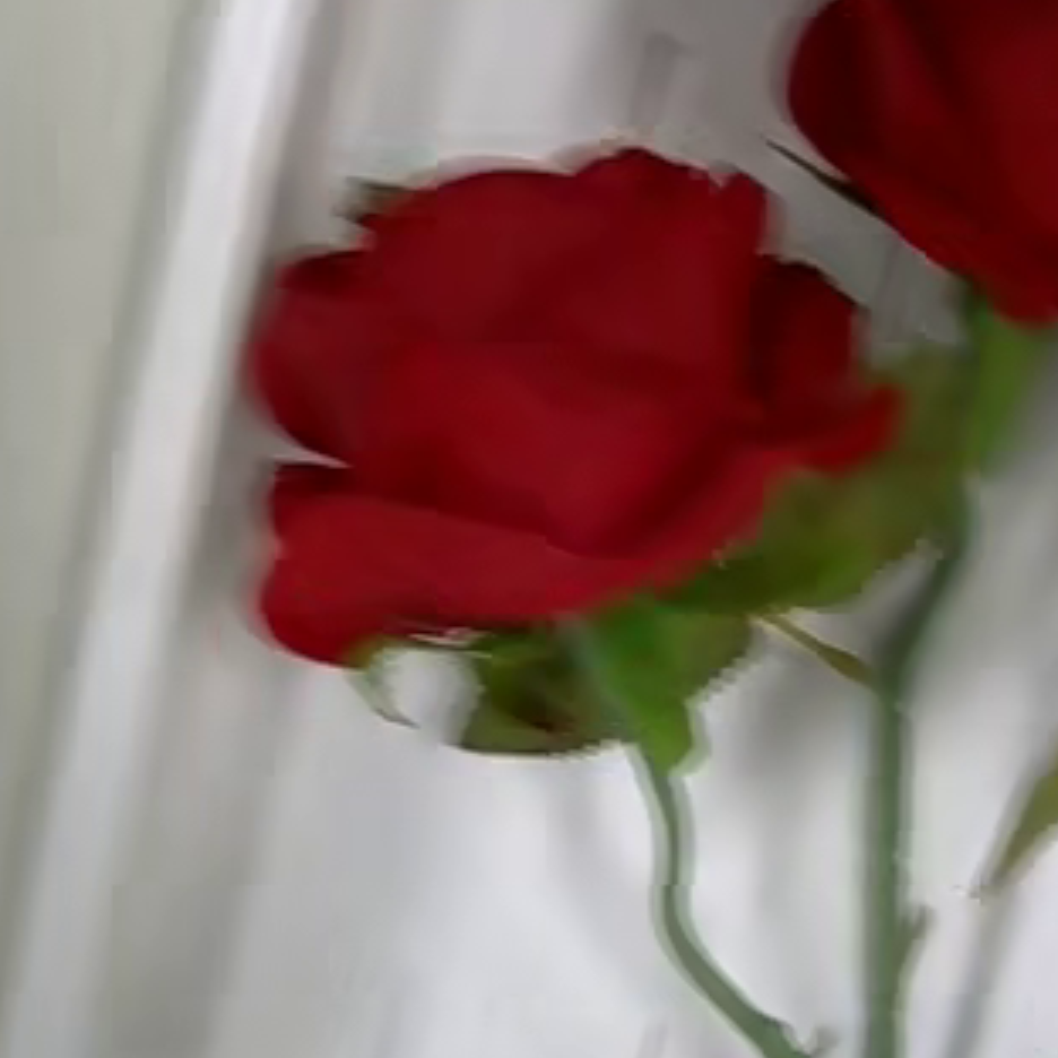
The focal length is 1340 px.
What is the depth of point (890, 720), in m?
0.255
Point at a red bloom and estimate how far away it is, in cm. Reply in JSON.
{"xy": [500, 398], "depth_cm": 17.4}
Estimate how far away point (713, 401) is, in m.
0.173
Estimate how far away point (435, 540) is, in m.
0.182
